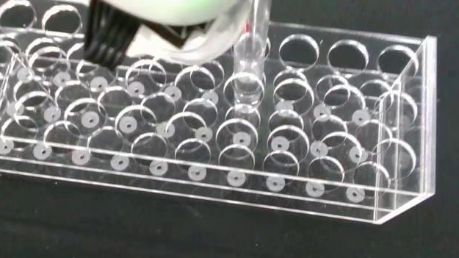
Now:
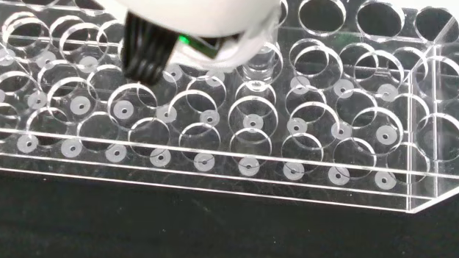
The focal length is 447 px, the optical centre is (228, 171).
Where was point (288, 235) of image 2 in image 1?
[268, 239]
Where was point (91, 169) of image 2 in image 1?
[97, 175]
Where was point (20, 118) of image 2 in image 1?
[39, 130]
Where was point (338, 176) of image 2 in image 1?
[314, 189]
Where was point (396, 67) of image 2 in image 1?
[366, 96]
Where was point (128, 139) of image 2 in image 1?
[131, 150]
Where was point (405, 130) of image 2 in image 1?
[370, 151]
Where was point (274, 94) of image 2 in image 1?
[259, 116]
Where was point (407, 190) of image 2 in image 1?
[375, 203]
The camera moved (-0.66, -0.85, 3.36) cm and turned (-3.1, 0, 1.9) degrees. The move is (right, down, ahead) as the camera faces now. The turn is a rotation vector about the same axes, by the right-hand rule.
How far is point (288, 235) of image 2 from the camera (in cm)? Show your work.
Same point in image 1: (268, 239)
Lens distortion: small
With the camera's turn undone = (268, 239) rotated by (3.1, 0, -1.9) degrees = (270, 213)
Shift in y = 213 - 235 = -22 px
Pixels from centre = 213 - 171 = 42 px
Depth = (focal length · move down - pixels from centre · move ahead) / shift = (447 · (-0.85) - 42 · 3.36) / (-22) = (-379.95 - 141.12) / (-22) = -521.07 / (-22) = 23.7 cm
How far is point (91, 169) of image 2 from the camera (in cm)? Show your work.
Same point in image 1: (97, 175)
Lens distortion: small
With the camera's turn undone = (97, 175) rotated by (3.1, 0, -1.9) degrees = (97, 155)
Shift in y = 155 - 169 = -14 px
Pixels from centre = 155 - 171 = -16 px
Depth = (focal length · move down - pixels from centre · move ahead) / shift = (447 · (-0.85) - (-16) · 3.36) / (-14) = (-379.95 - (-53.76)) / (-14) = -326.19 / (-14) = 23.3 cm
